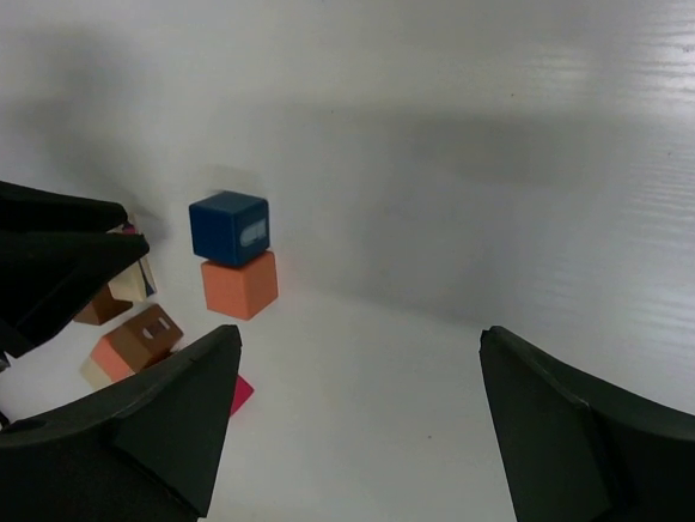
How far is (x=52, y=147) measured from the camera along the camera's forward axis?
325 mm

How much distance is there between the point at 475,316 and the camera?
8.96 inches

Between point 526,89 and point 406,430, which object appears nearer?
point 526,89

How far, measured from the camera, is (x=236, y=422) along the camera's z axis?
1.149 ft

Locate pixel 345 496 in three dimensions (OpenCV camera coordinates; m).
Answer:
(-0.002, 0.164, 0.326)

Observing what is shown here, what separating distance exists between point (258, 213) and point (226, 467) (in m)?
0.234

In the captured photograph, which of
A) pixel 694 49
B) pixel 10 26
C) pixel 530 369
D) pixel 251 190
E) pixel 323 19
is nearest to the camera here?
pixel 530 369

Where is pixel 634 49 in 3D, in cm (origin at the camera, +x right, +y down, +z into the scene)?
(10.1, -7.4, 16.0)

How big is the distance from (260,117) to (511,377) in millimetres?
183

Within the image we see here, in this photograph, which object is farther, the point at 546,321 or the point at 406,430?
the point at 406,430

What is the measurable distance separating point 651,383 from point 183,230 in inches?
10.48

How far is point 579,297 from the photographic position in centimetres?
20.1

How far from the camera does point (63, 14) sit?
275mm

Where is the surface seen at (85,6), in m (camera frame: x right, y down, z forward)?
(-0.145, -0.141, 0.265)

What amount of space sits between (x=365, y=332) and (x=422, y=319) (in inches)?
1.45

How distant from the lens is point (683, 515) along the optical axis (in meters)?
0.056

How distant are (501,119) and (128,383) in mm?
163

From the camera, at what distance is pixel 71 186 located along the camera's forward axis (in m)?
0.331

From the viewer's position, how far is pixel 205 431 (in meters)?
0.116

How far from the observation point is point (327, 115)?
224mm

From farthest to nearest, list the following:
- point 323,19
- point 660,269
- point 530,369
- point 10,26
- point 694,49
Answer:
point 10,26 → point 323,19 → point 660,269 → point 694,49 → point 530,369

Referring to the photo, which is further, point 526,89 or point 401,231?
point 401,231

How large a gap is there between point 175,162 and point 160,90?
40 mm
